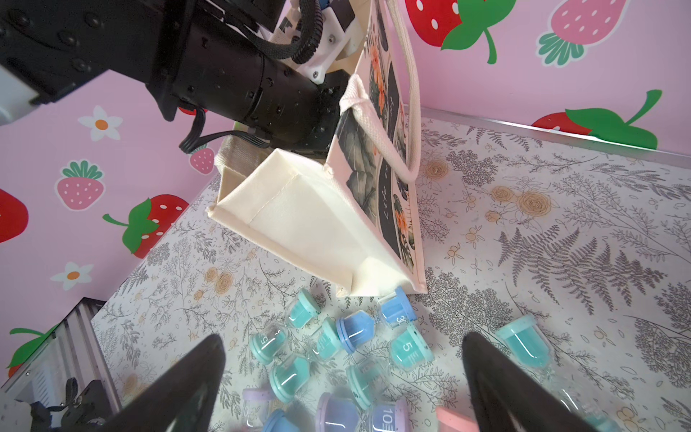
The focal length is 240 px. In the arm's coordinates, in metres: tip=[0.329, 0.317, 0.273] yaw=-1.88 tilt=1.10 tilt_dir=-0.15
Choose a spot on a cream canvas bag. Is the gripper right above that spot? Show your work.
Cream canvas bag: at (318, 225)
Going straight down, the gripper lands at: (404, 381)
Offset right in the image ≈ -0.052 m
Offset up in the image ≈ 0.116 m
Image right, in the arm's axes = (cos(yaw), sin(yaw)) = (cos(-1.88), sin(-1.88)) = (-0.304, -0.953)
Image up, in the arm's axes = (-sin(yaw), cos(yaw)) = (0.953, -0.304)
Move = offset right · image right + offset up · image up = -0.052 · (-0.304, -0.953) + 0.116 · (0.953, -0.304) = (0.126, 0.014) m
Goal = tip + move = (0.329, 0.317) + (0.126, 0.014) = (0.455, 0.331) m
Length of the move = √(0.126² + 0.014²) = 0.127 m
Lined up (within 0.02 m)? 0.127 ≥ 0.02, so no
